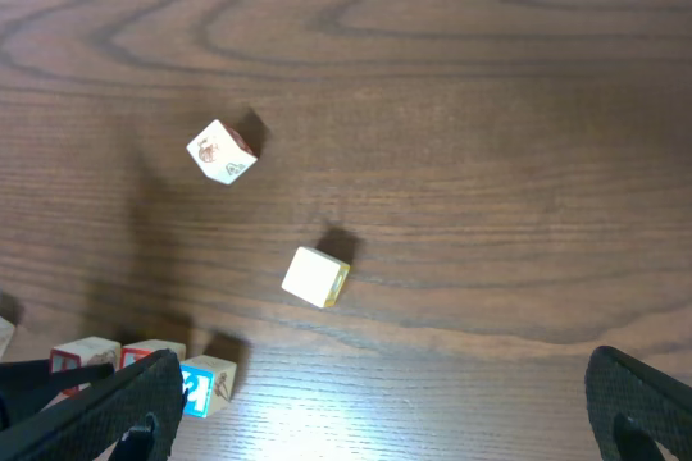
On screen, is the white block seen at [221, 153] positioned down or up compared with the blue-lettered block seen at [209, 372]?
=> up
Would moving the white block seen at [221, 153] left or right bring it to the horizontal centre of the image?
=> right
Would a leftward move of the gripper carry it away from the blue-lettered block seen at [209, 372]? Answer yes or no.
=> no
